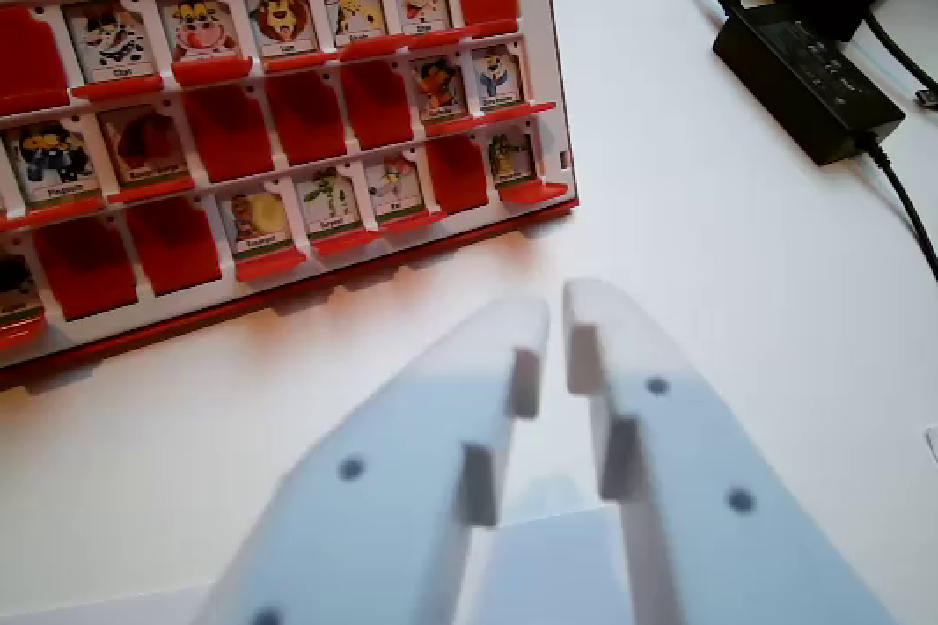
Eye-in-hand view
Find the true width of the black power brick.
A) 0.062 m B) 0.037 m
A) 0.062 m
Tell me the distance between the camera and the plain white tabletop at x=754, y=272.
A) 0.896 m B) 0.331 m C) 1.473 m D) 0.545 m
B) 0.331 m
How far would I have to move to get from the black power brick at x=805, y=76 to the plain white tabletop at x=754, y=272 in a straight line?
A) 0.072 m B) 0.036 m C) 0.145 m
C) 0.145 m
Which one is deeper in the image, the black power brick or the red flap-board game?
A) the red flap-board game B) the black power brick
B) the black power brick
